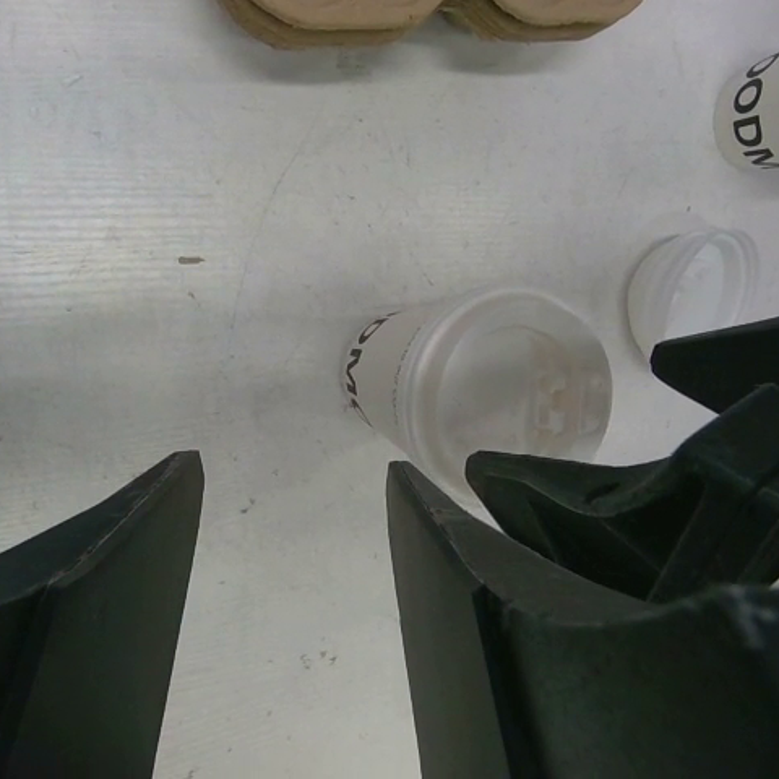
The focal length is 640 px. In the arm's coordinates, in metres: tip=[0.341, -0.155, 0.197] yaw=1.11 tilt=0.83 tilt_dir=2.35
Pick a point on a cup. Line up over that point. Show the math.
Cup: at (776, 109)
Where the gripper would land: (186, 392)
Offset right in the image ≈ 0.326 m
Offset up in the image ≈ 0.160 m
Image right, in the arm's axes = (cos(yaw), sin(yaw)) = (cos(1.11), sin(1.11)) = (0.445, 0.896)
Image up, in the arm's axes = (-sin(yaw), cos(yaw)) = (-0.896, 0.445)
Move = offset right × image right + offset up × image up = 0.326 × (0.445, 0.896) + 0.160 × (-0.896, 0.445) = (0.002, 0.363) m
Target = tip + move = (0.341, -0.155) + (0.002, 0.363) = (0.343, 0.208) m
Distance to move = √(0.002² + 0.363²) = 0.363 m
Lined up before moving (within 0.02 m)? 0.363 ≥ 0.02, so no
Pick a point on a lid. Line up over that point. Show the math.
Lid: at (693, 284)
Where the gripper would land: (186, 392)
Offset right in the image ≈ 0.306 m
Offset up in the image ≈ 0.063 m
Image right, in the arm's axes = (cos(yaw), sin(yaw)) = (cos(1.11), sin(1.11)) = (0.445, 0.896)
Image up, in the arm's axes = (-sin(yaw), cos(yaw)) = (-0.896, 0.445)
Move = offset right × image right + offset up × image up = 0.306 × (0.445, 0.896) + 0.063 × (-0.896, 0.445) = (0.080, 0.302) m
Target = tip + move = (0.341, -0.155) + (0.080, 0.302) = (0.421, 0.147) m
Distance to move = √(0.080² + 0.302²) = 0.312 m
Lined up before moving (within 0.02 m)? 0.312 ≥ 0.02, so no
